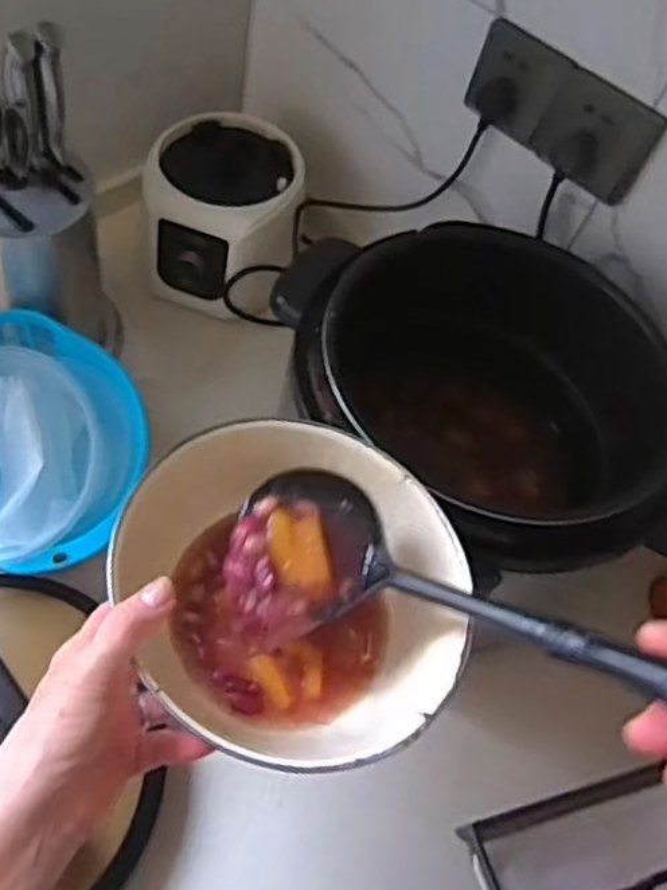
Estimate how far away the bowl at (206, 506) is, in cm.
47.1
